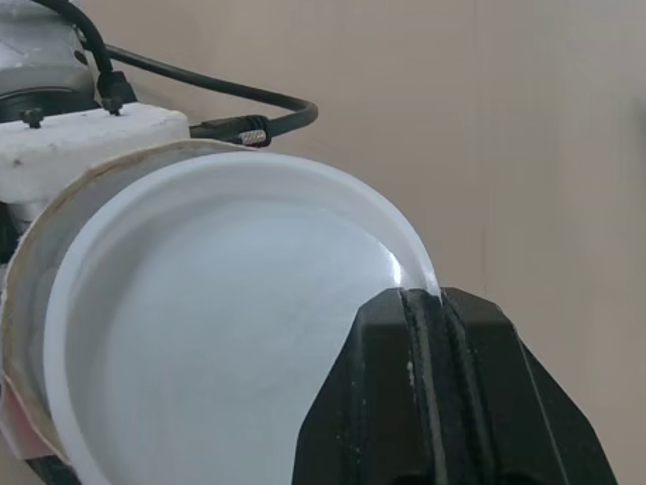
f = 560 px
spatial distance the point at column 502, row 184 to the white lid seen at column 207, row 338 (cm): 30
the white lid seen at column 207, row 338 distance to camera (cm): 10
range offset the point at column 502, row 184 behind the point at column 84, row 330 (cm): 26
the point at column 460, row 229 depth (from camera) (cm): 33
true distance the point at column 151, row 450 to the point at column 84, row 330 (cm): 2
